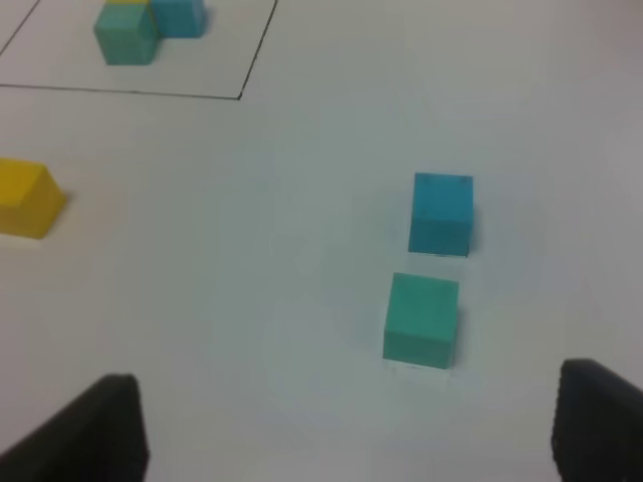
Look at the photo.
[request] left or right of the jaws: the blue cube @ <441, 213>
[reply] Right, I think.
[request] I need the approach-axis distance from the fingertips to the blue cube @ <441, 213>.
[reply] The blue cube @ <441, 213>: 27.6 cm.
